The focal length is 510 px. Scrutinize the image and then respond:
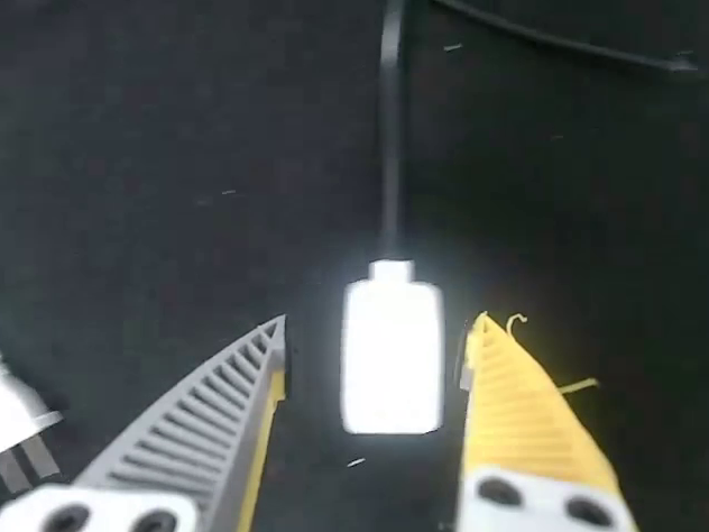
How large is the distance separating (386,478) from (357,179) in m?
0.110

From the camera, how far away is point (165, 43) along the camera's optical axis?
17.1cm

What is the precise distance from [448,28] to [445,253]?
78 mm

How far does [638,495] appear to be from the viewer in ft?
0.643

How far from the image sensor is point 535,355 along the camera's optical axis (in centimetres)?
18.9

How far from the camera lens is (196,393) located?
98mm

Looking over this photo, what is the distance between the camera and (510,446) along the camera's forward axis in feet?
0.285

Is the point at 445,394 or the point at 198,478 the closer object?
the point at 198,478

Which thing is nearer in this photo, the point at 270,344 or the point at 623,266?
the point at 270,344

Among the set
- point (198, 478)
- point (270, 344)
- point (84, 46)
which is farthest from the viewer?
point (84, 46)

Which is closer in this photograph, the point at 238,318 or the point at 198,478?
the point at 198,478

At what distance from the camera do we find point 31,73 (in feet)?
0.554

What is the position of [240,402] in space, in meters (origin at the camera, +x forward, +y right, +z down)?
(0.097, -0.022, 0.026)

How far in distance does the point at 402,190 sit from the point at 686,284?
4.33 inches

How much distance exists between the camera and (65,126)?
0.171 metres

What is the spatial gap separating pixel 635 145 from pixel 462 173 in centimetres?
6.3

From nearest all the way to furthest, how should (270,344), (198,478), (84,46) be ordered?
(198,478) < (270,344) < (84,46)

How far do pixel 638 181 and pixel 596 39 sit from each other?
0.052 metres

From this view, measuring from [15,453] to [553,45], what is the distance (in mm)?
238

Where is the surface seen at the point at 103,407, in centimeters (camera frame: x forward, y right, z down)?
(18.1, -8.9, 5.0)

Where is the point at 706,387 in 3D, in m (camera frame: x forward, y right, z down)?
(0.193, 0.131, 0.045)

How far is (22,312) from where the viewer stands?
17.5 centimetres

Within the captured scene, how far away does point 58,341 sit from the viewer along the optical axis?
17.7 centimetres
